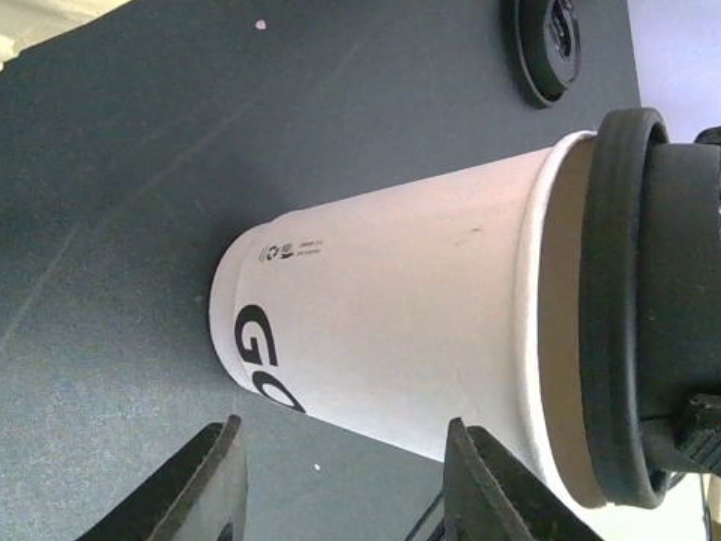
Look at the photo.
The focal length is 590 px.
1. From where this photo was taken, how far away is the spot at (x=332, y=438)?
Options: 65 cm | 23 cm | 39 cm
23 cm
2. What's the z-distance of the spot at (x=610, y=149) from the camera?
Options: 12 cm | 21 cm
12 cm
3. Relative to the camera, is the spot at (x=503, y=39) farther off than the spot at (x=476, y=448)?
Options: Yes | No
Yes
4. I want the one farther from the camera, the spot at (x=543, y=418) or the spot at (x=663, y=78).
Options: the spot at (x=543, y=418) | the spot at (x=663, y=78)
the spot at (x=663, y=78)
